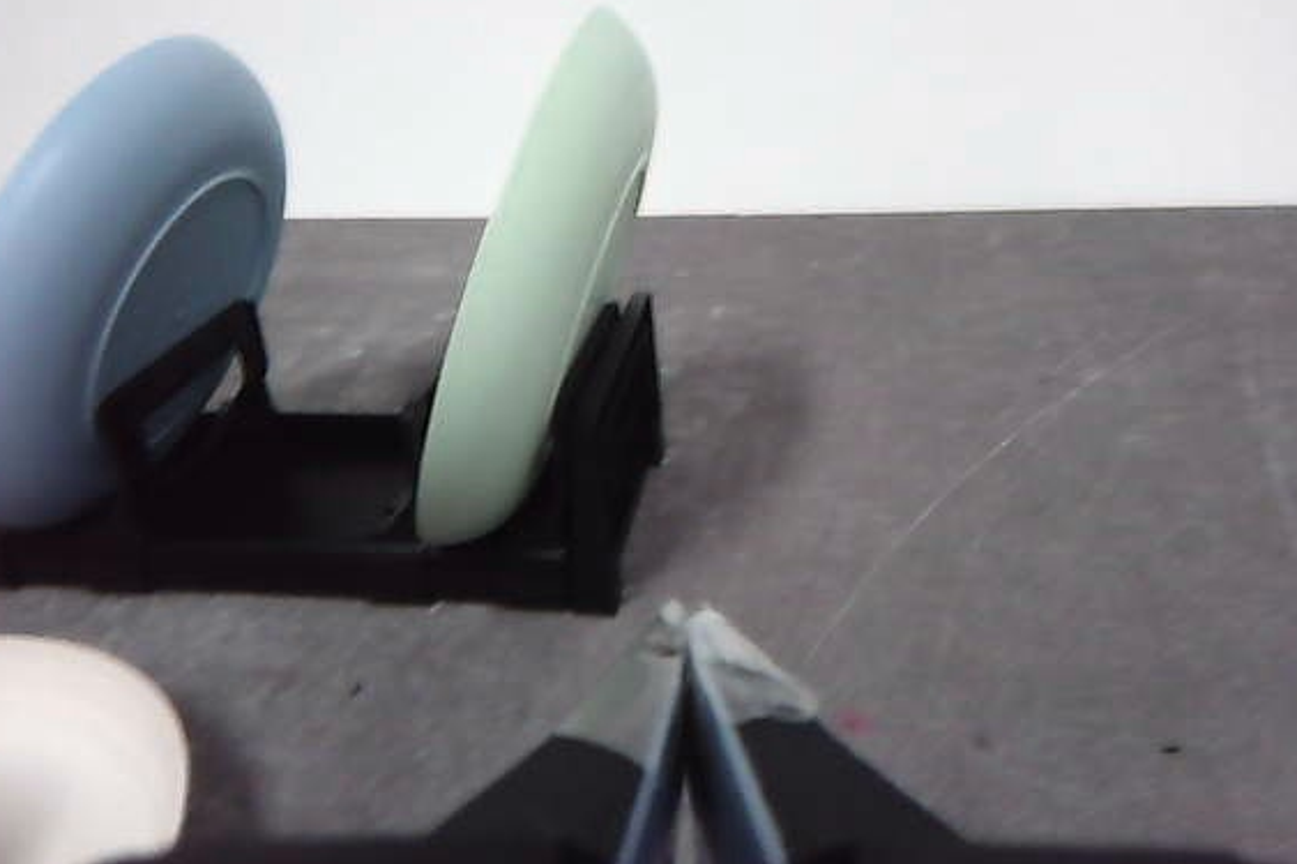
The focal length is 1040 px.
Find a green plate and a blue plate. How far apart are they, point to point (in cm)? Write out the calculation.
Green plate: at (540, 284), depth ≈ 28.6 cm
Blue plate: at (118, 270), depth ≈ 33.1 cm
Difference across the image ≈ 14.0 cm
Depth difference = 33.1 − 28.6 = 4.5 cm
Distance = √(difference across the image² + depth difference²) = √(14.0² + 4.5²) = 14.7 cm
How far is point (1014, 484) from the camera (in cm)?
42.8
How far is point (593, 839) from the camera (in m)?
0.08
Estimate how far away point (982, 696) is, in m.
0.32
